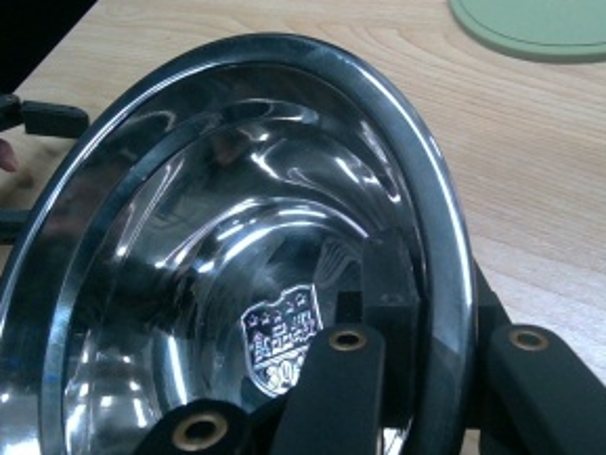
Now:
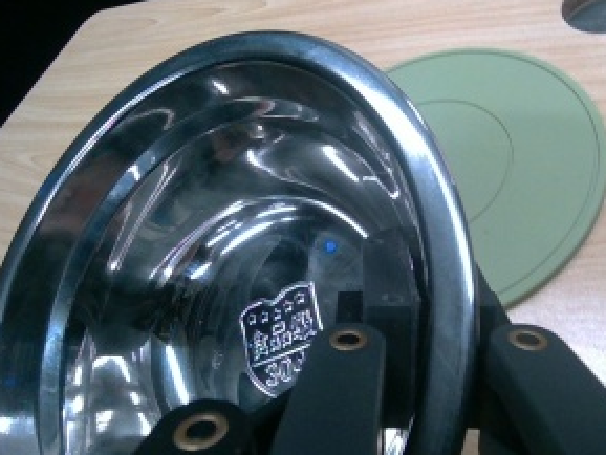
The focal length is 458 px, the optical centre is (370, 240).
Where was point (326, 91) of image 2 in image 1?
moved
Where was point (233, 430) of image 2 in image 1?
on the gripper
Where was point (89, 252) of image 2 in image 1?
moved
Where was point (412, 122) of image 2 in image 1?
moved
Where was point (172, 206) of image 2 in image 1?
moved
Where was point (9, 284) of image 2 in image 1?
moved
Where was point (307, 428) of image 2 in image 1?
on the gripper
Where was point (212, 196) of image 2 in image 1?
moved
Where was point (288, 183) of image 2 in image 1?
moved
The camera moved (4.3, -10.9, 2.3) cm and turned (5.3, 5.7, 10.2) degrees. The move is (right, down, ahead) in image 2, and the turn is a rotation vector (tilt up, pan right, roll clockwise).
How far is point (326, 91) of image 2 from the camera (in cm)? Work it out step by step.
In image 1: it moved, so can't triangulate
Estimated depth ≈ 12.0 cm
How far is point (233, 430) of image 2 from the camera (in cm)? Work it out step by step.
In image 1: it moves with the camera, so can't triangulate
Estimated depth ≈ 5.6 cm
